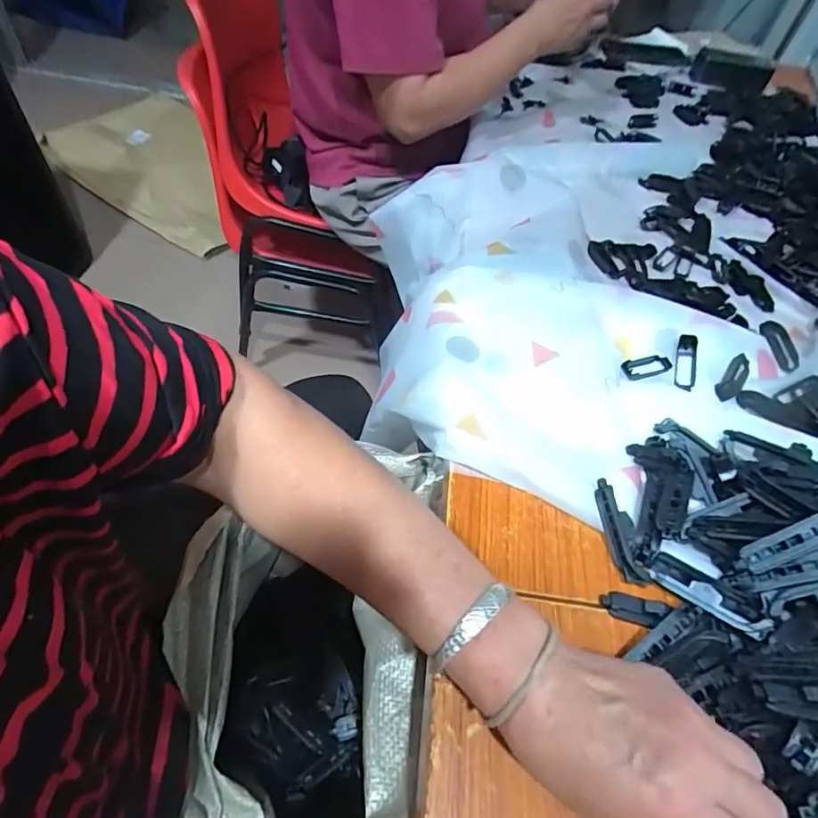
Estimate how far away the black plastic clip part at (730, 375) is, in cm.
49.0
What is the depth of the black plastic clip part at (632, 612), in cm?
35.6
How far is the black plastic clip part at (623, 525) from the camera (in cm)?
38.1
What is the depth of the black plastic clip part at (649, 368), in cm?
48.9
